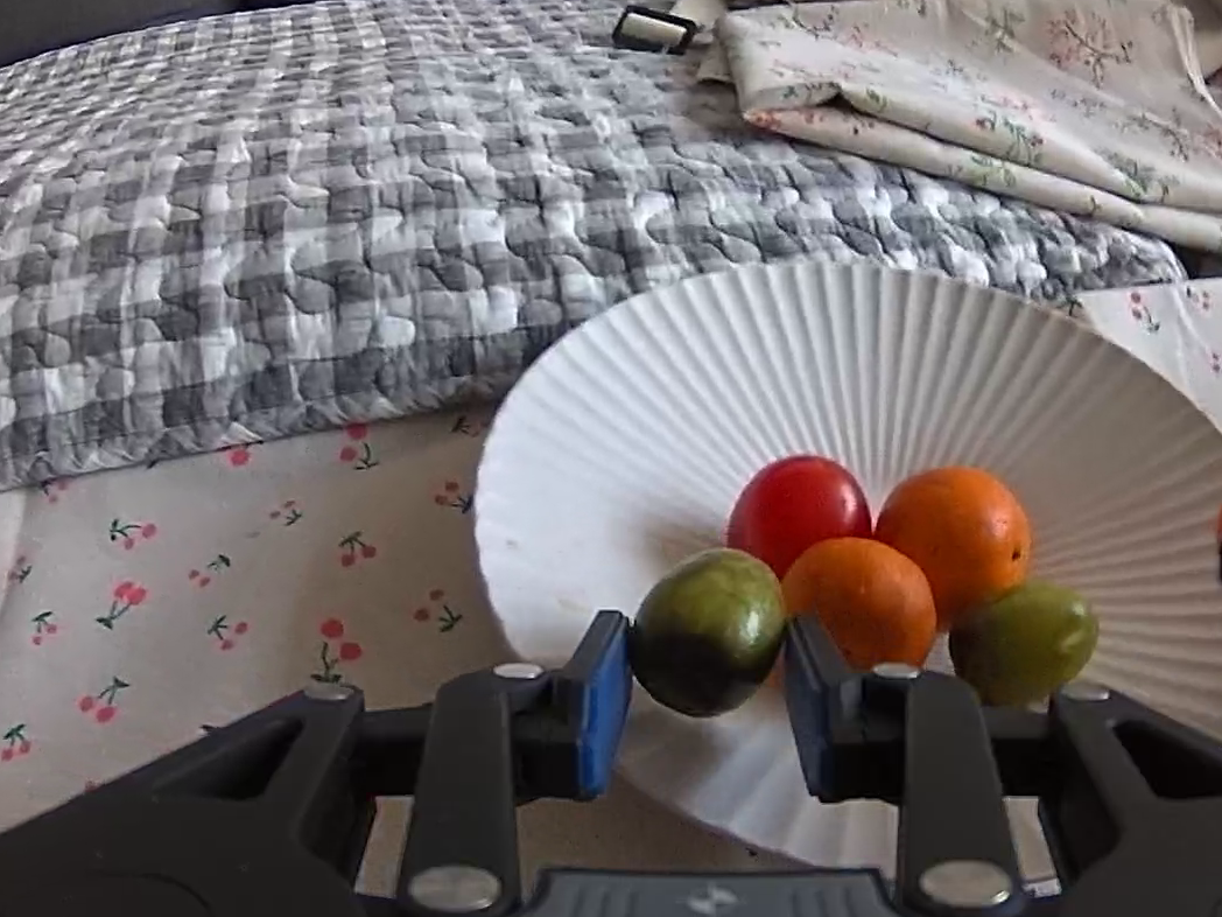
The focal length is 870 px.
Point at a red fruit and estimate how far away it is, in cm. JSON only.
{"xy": [796, 498], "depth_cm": 21.0}
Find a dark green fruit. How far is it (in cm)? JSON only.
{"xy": [709, 648], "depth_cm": 13.8}
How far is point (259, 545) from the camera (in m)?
0.23
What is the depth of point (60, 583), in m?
0.21
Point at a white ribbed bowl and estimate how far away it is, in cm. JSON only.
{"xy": [954, 368], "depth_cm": 27.9}
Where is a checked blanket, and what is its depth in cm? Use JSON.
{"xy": [254, 204], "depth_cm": 27.9}
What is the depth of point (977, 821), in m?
0.07
